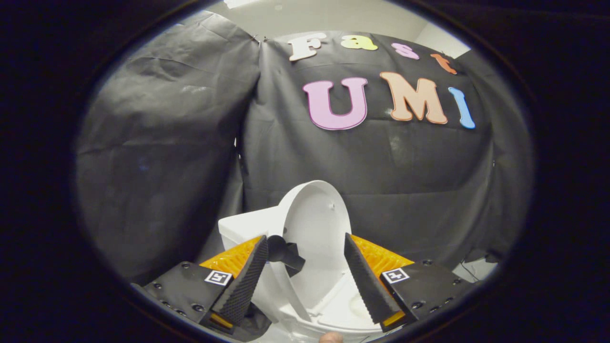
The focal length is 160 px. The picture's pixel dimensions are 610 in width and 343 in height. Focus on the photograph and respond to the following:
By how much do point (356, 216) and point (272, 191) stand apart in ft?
1.26

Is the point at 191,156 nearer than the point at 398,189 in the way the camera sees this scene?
Yes

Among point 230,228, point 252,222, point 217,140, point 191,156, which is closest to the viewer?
point 230,228

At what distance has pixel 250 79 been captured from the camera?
0.63m

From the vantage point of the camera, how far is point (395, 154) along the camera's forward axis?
1.927 feet

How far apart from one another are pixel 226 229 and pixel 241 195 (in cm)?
39.4

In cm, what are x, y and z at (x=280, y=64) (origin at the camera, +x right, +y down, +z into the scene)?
(-16.6, -78.1, 68.0)

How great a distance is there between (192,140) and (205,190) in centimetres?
19.9

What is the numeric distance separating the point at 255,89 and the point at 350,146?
0.63m

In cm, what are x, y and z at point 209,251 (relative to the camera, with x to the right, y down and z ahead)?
(-32.6, 27.9, 38.1)

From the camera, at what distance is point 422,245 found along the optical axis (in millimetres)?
556

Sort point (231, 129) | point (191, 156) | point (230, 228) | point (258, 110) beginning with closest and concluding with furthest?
point (230, 228) < point (191, 156) < point (231, 129) < point (258, 110)

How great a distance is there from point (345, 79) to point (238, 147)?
63.4 cm

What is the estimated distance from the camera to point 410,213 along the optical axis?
579 millimetres

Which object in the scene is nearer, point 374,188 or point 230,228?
point 230,228

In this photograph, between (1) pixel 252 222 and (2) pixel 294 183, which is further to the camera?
(2) pixel 294 183

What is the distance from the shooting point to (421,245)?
1.831ft

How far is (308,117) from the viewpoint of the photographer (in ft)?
2.19

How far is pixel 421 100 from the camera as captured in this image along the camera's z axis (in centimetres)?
49.8

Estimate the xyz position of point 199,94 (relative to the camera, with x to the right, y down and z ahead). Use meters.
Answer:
(-0.401, -0.351, 0.384)

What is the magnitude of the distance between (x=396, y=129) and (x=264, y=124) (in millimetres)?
608

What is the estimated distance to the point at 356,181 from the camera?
0.63m

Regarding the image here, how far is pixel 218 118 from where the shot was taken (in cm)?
49.8
